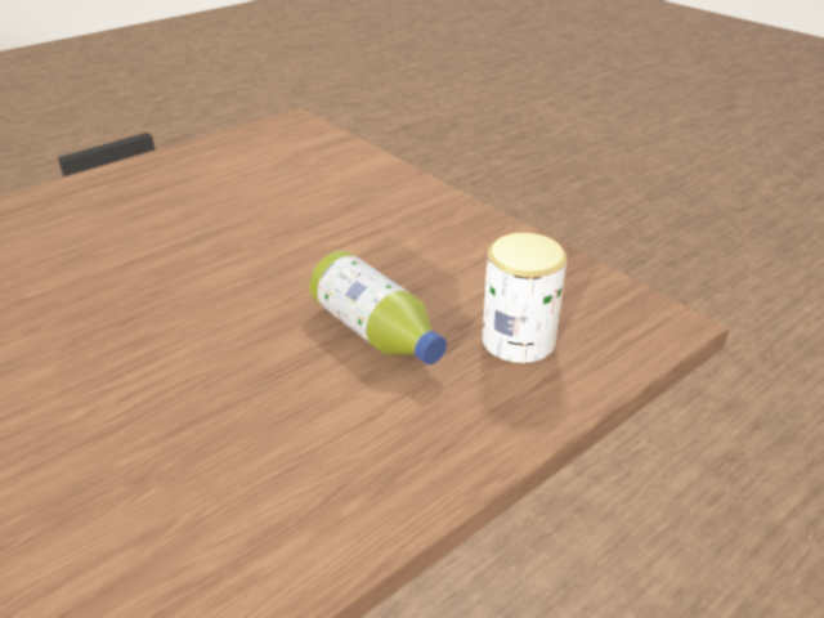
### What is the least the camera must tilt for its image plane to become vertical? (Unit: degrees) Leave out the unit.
36

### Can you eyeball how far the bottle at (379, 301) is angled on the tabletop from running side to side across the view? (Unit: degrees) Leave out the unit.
50

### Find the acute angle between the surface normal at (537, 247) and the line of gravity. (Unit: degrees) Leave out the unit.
0

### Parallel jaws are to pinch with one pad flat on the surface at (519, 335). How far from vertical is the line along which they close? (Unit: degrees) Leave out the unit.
90

